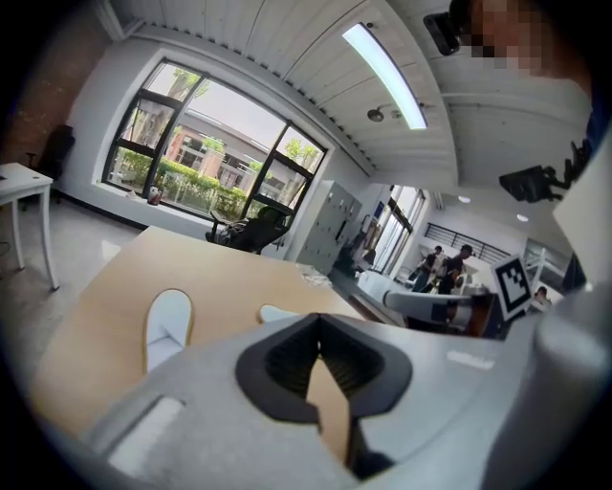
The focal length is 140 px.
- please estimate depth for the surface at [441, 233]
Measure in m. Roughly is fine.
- 4.23 m
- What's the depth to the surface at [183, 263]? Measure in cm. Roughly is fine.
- 41 cm
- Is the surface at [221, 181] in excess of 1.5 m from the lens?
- yep
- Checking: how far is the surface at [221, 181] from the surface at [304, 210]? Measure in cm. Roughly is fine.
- 151 cm
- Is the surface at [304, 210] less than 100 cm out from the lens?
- nope
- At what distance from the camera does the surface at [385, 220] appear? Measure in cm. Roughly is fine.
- 418 cm
